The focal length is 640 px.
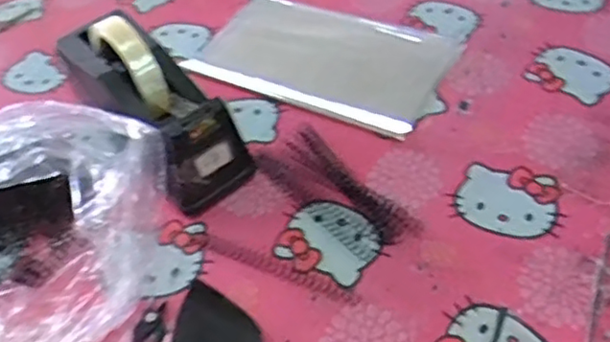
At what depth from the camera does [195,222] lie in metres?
0.546

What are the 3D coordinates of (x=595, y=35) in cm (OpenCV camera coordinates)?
(29.8, -13.9, 65.6)

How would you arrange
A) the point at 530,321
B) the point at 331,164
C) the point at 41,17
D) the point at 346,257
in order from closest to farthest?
the point at 530,321 < the point at 346,257 < the point at 331,164 < the point at 41,17

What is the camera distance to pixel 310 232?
20.80 inches

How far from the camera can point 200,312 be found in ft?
1.515

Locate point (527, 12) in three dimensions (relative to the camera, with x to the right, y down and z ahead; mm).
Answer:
(249, -178, 713)

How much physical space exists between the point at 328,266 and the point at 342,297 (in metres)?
0.032

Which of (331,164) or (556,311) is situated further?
(331,164)

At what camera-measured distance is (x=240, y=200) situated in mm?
558

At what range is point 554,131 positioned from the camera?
58.1 centimetres

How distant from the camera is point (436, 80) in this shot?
2.061ft

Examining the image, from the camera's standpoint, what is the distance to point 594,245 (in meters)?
0.503

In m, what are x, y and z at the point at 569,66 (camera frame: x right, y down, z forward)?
(0.262, -0.104, 0.634)

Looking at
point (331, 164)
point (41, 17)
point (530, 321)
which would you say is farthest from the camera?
point (41, 17)

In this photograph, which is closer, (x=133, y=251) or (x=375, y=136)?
(x=133, y=251)

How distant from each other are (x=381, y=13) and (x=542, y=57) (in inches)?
7.68

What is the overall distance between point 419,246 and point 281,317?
123 mm

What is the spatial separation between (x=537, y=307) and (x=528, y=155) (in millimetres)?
149

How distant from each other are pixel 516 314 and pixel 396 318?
0.085 metres

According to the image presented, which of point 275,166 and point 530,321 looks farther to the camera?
point 275,166

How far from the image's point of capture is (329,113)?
61.3 centimetres

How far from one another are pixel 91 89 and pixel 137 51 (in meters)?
0.071

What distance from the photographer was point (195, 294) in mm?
470
